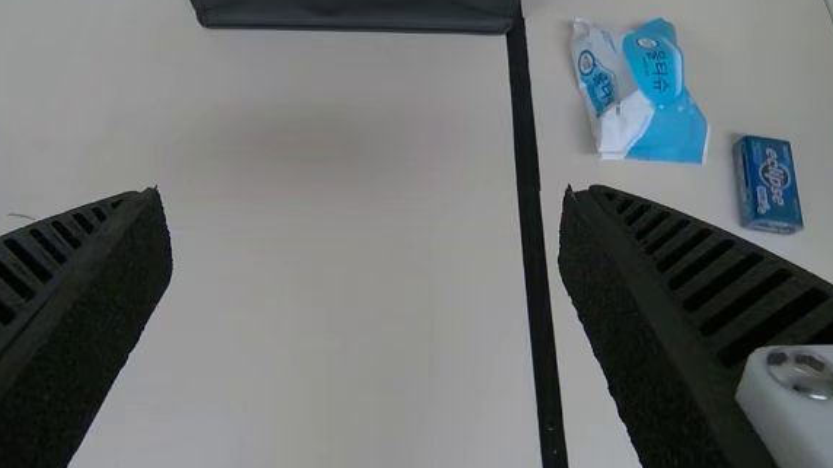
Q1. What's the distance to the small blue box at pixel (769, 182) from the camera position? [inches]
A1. 18 in

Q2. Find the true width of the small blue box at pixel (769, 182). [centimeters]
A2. 4 cm

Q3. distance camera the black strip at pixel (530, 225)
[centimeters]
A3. 46 cm

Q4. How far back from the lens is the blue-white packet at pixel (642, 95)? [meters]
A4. 0.44 m

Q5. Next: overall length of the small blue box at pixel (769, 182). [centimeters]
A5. 8 cm

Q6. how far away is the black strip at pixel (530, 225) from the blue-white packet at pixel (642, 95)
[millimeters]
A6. 132 mm

